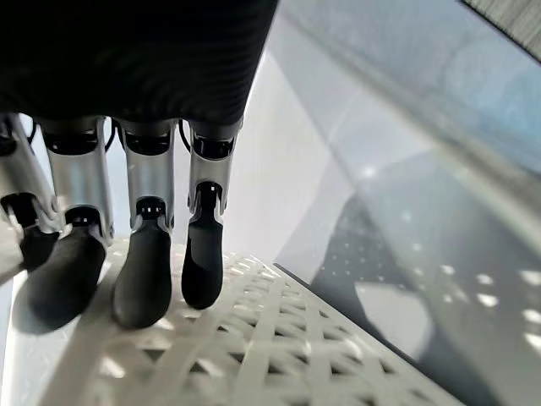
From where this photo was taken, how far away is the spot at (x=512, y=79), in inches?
5 in
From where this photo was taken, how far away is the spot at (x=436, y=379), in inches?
5 in
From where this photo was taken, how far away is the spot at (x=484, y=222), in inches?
5 in
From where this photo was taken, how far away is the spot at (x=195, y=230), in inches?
4 in
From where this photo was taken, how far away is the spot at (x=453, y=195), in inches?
5 in
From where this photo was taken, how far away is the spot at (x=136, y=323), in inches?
3 in
